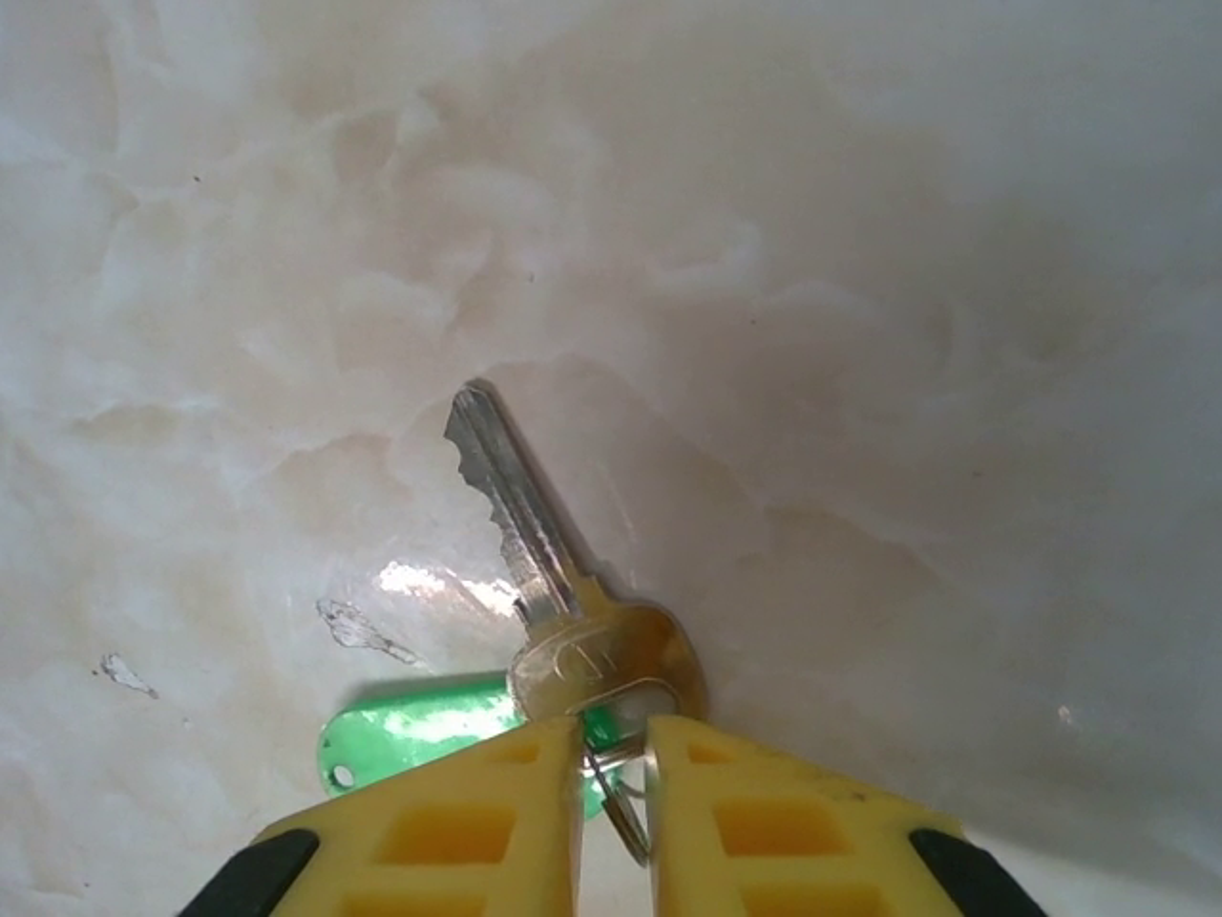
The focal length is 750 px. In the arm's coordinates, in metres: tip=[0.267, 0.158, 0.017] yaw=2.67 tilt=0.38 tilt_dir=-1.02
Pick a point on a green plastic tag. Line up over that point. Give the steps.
Green plastic tag: pixel (411, 742)
Spot straight below the gripper: (629, 726)
Gap right in the picture ~ -0.034 m
Gap up in the picture ~ -0.011 m
Picture right, in the arm's axes = (cos(yaw), sin(yaw)) = (cos(2.67), sin(2.67)) = (-0.891, 0.454)
Picture up, in the arm's axes = (-sin(yaw), cos(yaw)) = (-0.454, -0.891)
Move = gap right * picture right + gap up * picture up = -0.034 * (-0.891, 0.454) + (-0.011) * (-0.454, -0.891) = (0.035, -0.006) m
New position = tip + move = (0.267, 0.158) + (0.035, -0.006) = (0.302, 0.152) m
Distance to move = sqrt(0.035**2 + (-0.006)**2) = 0.036 m
Lined up to begin with (within 0.02 m)? 0.036 >= 0.02, so no
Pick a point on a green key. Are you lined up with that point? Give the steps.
Green key: pixel (537, 554)
Spot straight below the gripper: (629, 726)
Gap right in the picture ~ -0.013 m
Gap up in the picture ~ 0.021 m
Picture right, in the arm's axes = (cos(yaw), sin(yaw)) = (cos(2.67), sin(2.67)) = (-0.891, 0.454)
Picture up, in the arm's axes = (-sin(yaw), cos(yaw)) = (-0.454, -0.891)
Move = gap right * picture right + gap up * picture up = -0.013 * (-0.891, 0.454) + 0.021 * (-0.454, -0.891) = (0.002, -0.025) m
New position = tip + move = (0.267, 0.158) + (0.002, -0.025) = (0.269, 0.133) m
Distance to move = sqrt(0.002**2 + (-0.025)**2) = 0.025 m
Lined up (within 0.02 m)? 0.025 >= 0.02, so no
